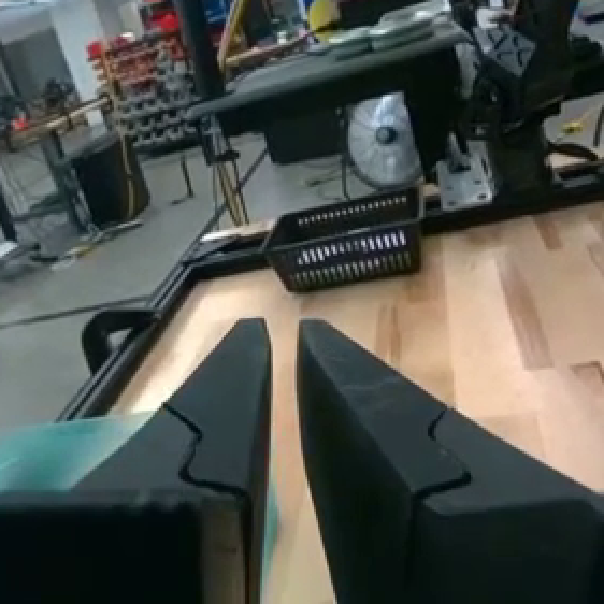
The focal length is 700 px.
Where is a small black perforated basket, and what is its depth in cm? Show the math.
Position in the image: (338, 243)
Edges: (266, 258), (420, 228)
Span in the image = √((420 − 266)² + (258 − 228)²) = 157 px
Physical span ≈ 14.1 cm
Distance = focal length × physical span ÷ span in the image = 700 × 14.1 ÷ 157 = 62.9 cm
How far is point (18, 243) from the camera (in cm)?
426.3
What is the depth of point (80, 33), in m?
5.151
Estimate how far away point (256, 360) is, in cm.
8.8
